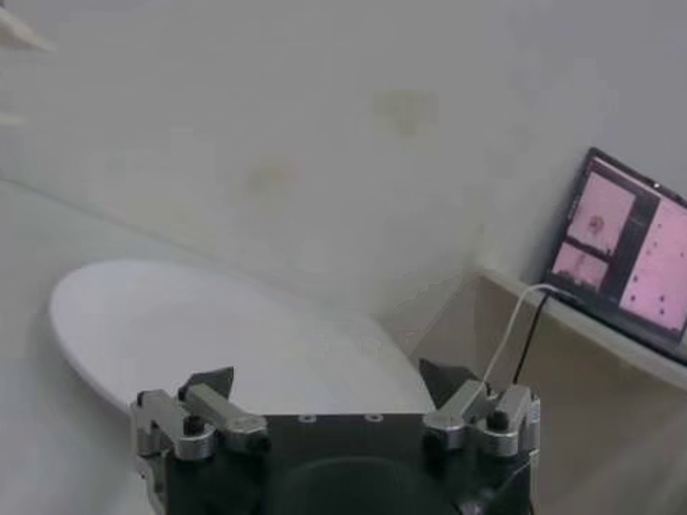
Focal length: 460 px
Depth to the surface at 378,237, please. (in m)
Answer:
Judging by eye, the surface at 378,237 is 0.764 m from the camera.
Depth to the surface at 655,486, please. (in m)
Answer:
Judging by eye, the surface at 655,486 is 1.012 m from the camera.
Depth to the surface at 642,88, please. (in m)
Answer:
Judging by eye, the surface at 642,88 is 0.849 m from the camera.
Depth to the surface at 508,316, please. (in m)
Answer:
Judging by eye, the surface at 508,316 is 0.796 m from the camera.
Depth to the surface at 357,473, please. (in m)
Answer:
Judging by eye, the surface at 357,473 is 0.134 m from the camera.
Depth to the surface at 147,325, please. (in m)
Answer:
Judging by eye, the surface at 147,325 is 0.389 m from the camera.
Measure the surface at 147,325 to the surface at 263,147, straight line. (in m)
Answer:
The 3D distance between the surface at 147,325 and the surface at 263,147 comes to 0.369 m.
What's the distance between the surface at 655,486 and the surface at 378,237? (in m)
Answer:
The distance separating the surface at 655,486 and the surface at 378,237 is roughly 0.834 m.
